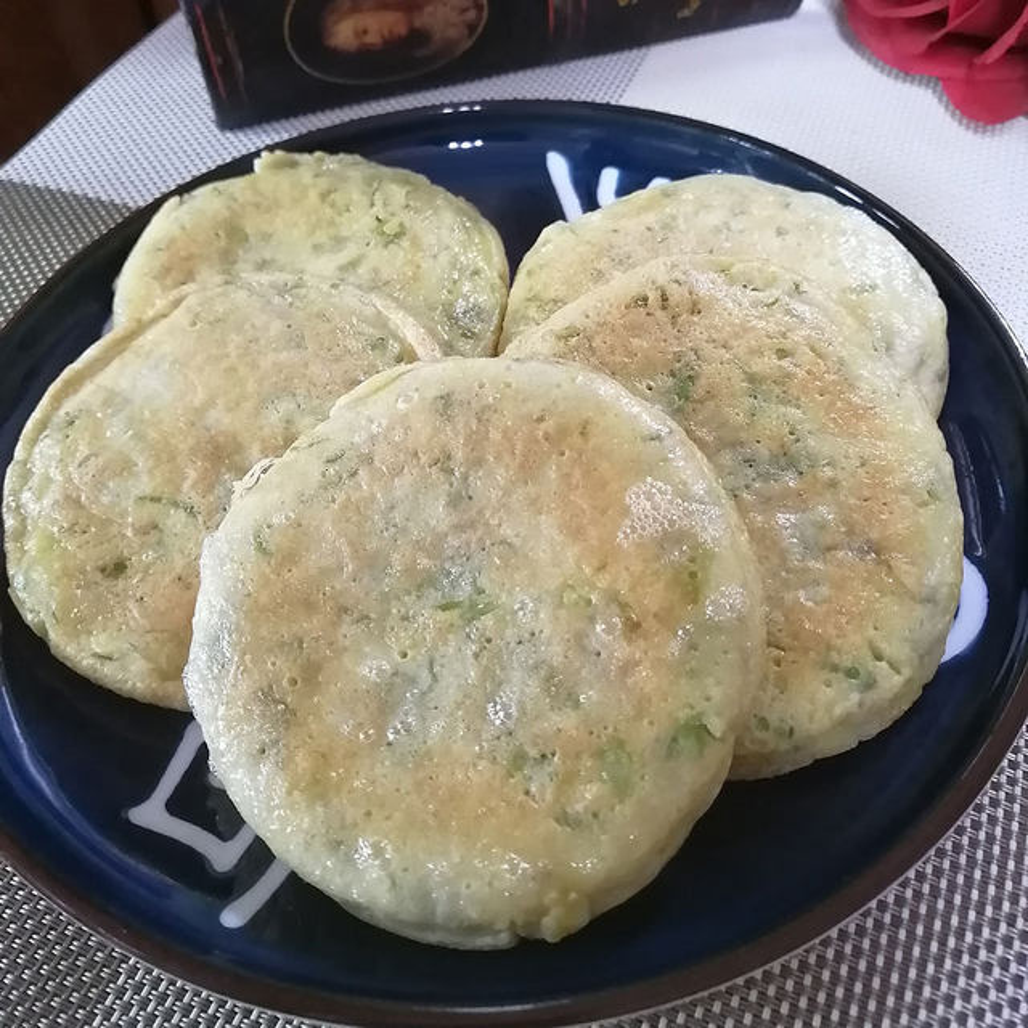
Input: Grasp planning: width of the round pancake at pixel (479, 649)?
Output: 100 mm or so.
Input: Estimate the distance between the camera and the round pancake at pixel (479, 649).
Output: Estimated at 284 mm.
